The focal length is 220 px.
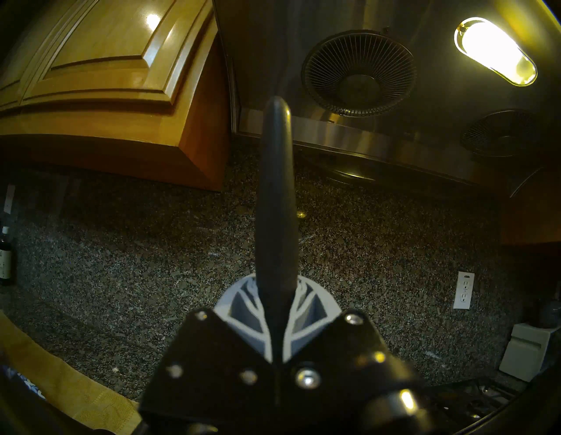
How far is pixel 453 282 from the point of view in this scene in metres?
0.556

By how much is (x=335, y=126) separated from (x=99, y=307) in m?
0.805

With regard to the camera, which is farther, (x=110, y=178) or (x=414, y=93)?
(x=110, y=178)

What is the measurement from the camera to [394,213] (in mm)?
574

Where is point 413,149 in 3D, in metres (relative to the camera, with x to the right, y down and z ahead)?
(0.359, -0.173, 0.524)

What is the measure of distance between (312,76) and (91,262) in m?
0.729

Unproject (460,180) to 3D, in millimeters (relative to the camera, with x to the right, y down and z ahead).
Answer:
(529, -102, 542)

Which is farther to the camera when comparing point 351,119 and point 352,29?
point 351,119

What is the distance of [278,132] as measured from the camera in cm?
10.3

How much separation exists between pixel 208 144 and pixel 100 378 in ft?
1.756

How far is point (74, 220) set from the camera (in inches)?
21.43

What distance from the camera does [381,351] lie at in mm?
61

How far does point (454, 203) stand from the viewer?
58.5 centimetres

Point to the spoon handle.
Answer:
[276, 195]

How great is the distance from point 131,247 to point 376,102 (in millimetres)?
687

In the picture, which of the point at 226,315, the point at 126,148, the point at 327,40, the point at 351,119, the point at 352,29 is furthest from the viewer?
the point at 351,119

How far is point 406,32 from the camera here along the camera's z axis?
0.249m

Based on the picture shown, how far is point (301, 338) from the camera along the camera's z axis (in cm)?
7.1
